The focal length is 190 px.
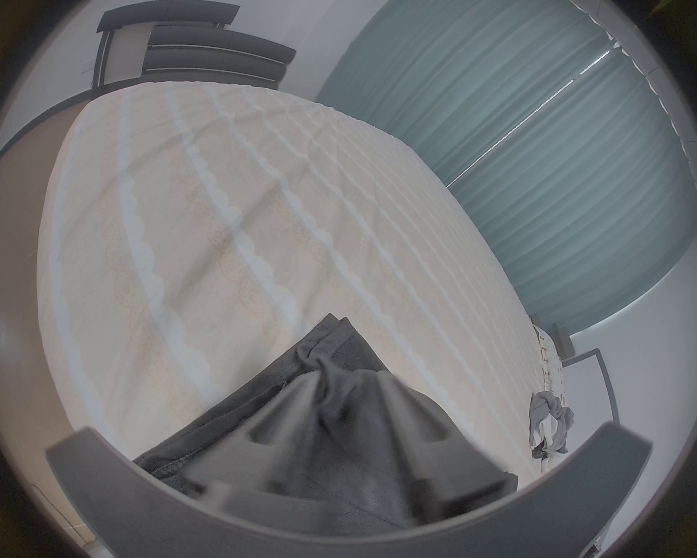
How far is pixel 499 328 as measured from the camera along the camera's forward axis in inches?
16.60

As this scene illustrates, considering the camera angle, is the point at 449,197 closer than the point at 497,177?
Yes

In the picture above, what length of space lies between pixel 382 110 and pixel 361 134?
1270mm

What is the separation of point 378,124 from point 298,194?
1724 mm

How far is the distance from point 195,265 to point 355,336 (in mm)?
131

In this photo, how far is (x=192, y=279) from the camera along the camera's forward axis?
0.351 feet

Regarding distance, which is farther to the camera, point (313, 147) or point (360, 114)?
point (360, 114)

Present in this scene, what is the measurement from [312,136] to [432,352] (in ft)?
1.396

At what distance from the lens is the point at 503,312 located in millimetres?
517

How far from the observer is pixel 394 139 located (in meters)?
0.829

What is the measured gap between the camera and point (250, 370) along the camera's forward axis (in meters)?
0.106

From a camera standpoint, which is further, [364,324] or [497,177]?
[497,177]

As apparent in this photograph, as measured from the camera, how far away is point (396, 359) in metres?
0.179

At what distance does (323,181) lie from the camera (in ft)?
0.819

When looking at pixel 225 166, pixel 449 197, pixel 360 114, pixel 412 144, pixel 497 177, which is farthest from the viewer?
pixel 360 114

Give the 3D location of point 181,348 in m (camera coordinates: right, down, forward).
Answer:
(-0.102, 0.042, 0.087)

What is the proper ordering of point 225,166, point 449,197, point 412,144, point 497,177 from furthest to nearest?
point 412,144, point 497,177, point 449,197, point 225,166

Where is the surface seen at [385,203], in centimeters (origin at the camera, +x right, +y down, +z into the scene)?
(6.9, -13.9, 33.0)

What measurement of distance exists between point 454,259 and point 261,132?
18.37 inches

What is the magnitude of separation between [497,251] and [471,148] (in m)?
0.786

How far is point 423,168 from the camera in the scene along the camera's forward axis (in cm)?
84.8

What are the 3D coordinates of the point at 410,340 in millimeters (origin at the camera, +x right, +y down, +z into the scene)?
(71, 70, 203)

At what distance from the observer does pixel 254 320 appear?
123mm
